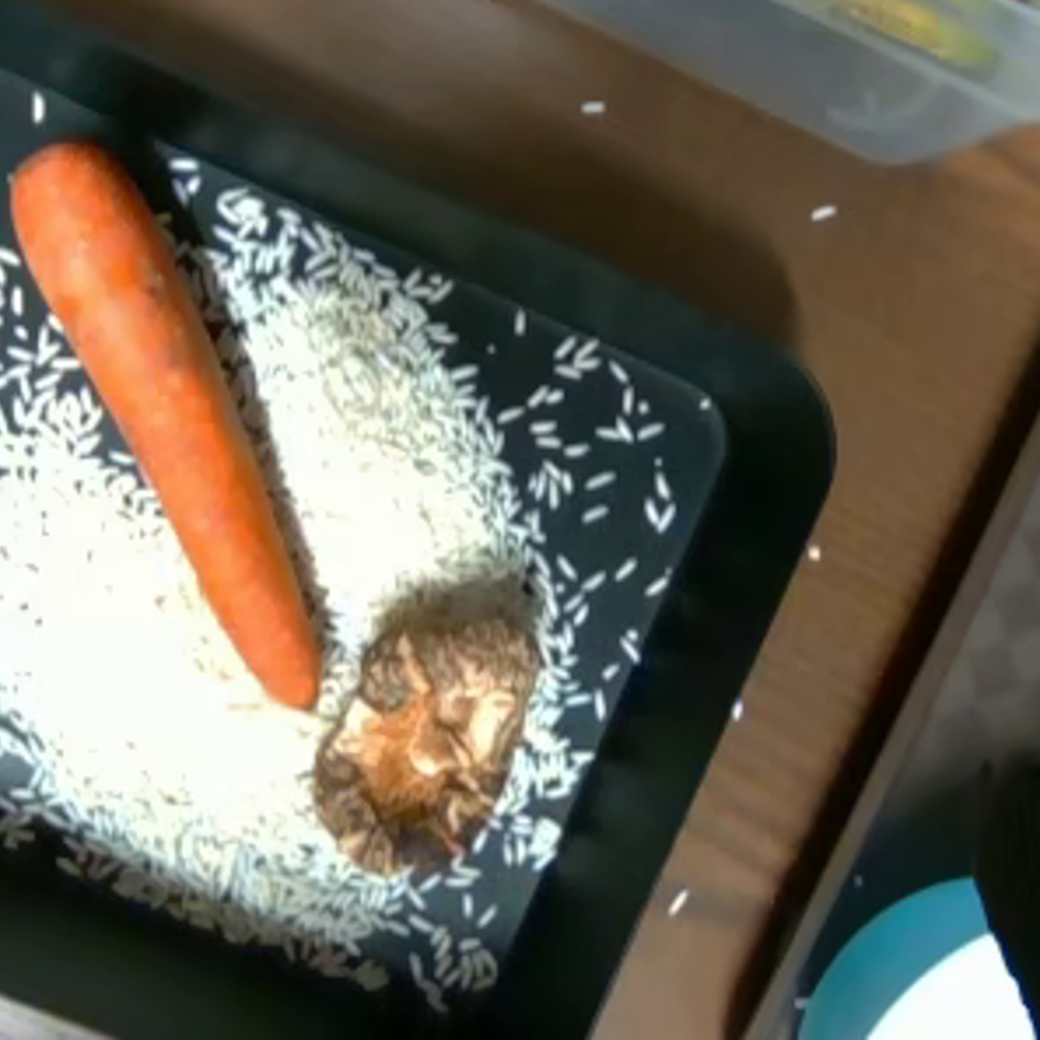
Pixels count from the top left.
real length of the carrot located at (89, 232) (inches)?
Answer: 5.2 in
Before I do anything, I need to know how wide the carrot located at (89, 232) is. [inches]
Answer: 0.9 in
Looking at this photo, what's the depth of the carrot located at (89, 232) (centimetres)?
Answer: 24.0 cm
